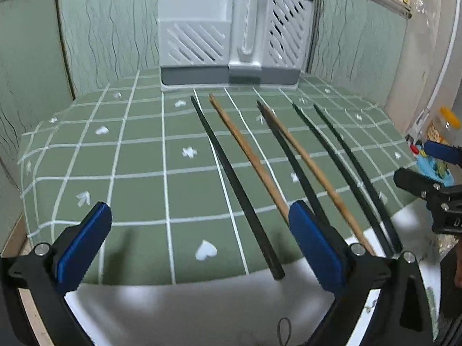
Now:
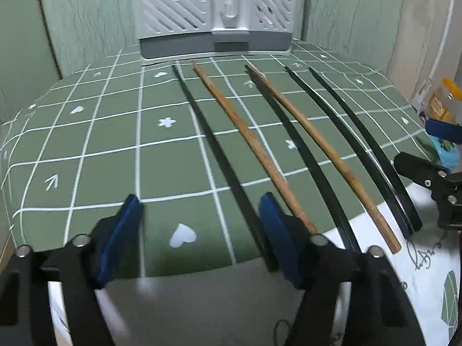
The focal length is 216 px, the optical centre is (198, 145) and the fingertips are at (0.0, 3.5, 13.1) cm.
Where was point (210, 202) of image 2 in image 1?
[228, 223]
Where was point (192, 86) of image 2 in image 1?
[210, 118]
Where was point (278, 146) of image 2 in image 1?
[284, 180]
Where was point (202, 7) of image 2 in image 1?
[221, 42]
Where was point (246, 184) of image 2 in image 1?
[257, 210]
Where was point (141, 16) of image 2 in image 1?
[164, 45]
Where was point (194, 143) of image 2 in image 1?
[214, 174]
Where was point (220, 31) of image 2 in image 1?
[236, 65]
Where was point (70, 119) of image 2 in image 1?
[96, 139]
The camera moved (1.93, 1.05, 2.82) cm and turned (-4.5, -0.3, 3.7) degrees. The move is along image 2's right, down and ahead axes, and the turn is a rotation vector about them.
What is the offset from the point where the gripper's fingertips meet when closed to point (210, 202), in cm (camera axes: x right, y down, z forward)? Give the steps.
In image 1: (228, 223)
Lens distortion: small
Corrected for the turn = (228, 223) rotated by (4.5, 0.3, -3.7) degrees = (233, 202)
Shift in x = 233 - 210 = 23 px
Pixels from centre = 233 - 198 = 35 px
Depth = (focal length * move right - pixels from centre * move ahead) / shift = (216 * 1.93 - 35 * 2.82) / 23 = (416.88 - 98.7) / 23 = 318.18 / 23 = 13.8 cm
Right of the camera = (x - centre x) * depth / focal length = (210 - 198) * 13.8 / 216 = 0.8 cm
Down from the camera = (y - centre y) * depth / focal length = (202 - 145) * 13.8 / 216 = 3.6 cm
Offset = (right, down, depth) - fingertips = (0.8, 3.6, 13.8) - (0.0, 3.5, 13.1) = (0.8, 0.1, 0.7) cm
Between the fingers? maybe
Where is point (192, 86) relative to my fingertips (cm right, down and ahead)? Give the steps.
In image 1: (210, 118)
Lens distortion: small
Corrected for the turn = (210, 118) rotated by (4.5, 0.3, -3.7) degrees = (209, 100)
Shift in x = 209 - 192 = 17 px
Pixels from centre = 209 - 198 = 11 px
Depth = (focal length * move right - pixels from centre * move ahead) / shift = (216 * 1.93 - 11 * 2.82) / 17 = (416.88 - 31.02) / 17 = 385.86 / 17 = 22.7 cm
Right of the camera ≈ -0.7 cm
Down from the camera ≈ -6.4 cm
Offset = (right, down, depth) - fingertips = (-0.7, -6.4, 22.7) - (0.0, 3.5, 13.1) = (-0.7, -9.9, 9.6) cm
Between the fingers? no
